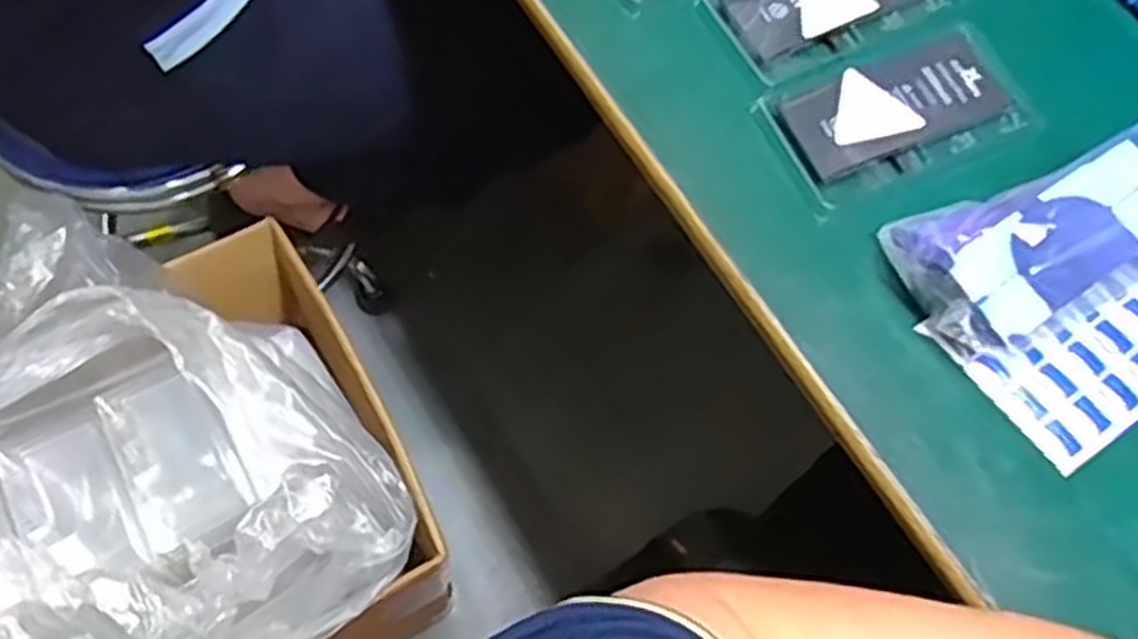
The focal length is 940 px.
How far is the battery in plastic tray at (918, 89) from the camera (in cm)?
48.2
